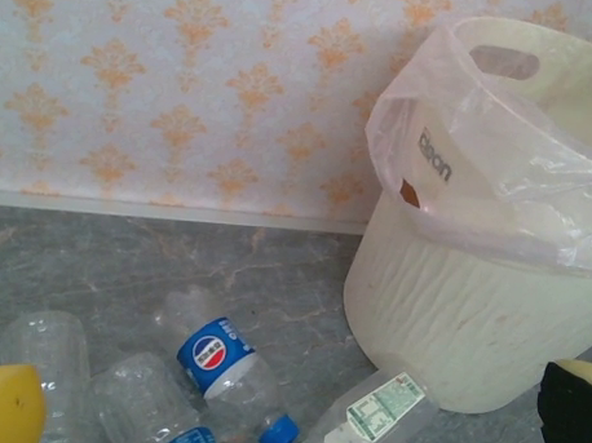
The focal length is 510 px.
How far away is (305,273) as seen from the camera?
1.915 feet

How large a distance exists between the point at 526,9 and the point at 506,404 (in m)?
0.405

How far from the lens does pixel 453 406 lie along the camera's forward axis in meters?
0.498

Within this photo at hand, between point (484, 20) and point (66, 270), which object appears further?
point (66, 270)

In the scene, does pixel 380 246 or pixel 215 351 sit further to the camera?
pixel 380 246

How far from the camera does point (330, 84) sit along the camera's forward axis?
543 mm

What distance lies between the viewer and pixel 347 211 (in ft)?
2.231

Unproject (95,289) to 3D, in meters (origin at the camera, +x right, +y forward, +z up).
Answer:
(-0.195, 0.490, -0.066)

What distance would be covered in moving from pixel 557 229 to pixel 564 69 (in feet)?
0.872

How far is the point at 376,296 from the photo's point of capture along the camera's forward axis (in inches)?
19.15

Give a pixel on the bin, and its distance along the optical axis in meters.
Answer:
(481, 318), 0.405 meters

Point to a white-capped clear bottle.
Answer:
(354, 430)

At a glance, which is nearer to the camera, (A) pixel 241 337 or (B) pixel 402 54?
(A) pixel 241 337

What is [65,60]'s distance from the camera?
1.553ft

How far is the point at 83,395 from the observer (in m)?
0.370

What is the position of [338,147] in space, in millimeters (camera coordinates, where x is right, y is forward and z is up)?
(50, 606, 88)

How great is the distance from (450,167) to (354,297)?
210 mm

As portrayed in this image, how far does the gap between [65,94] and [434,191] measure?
1.217 feet

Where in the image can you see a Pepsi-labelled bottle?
[216,362]

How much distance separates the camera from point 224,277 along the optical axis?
1.795ft
